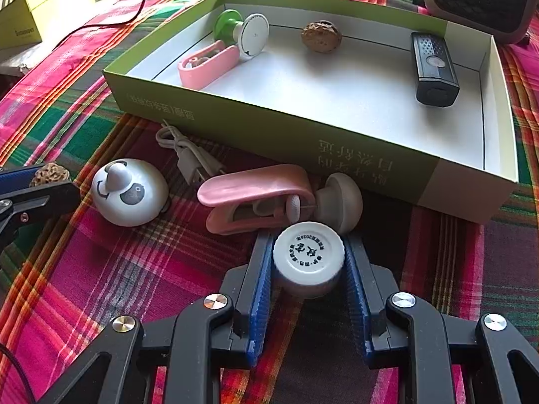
check: width of the small white jar < 5 centimeters?
=> yep
Tell me the distance from the camera to the pink clip.
=> About 19.4 centimeters.
Which one's further back, the green box or the small white jar?
=> The green box, it's more distant.
How far do you reckon the pink clip at (x=208, y=66) is from the black remote at (x=435, y=74)?
=> Around 14.7 centimeters, point to point.
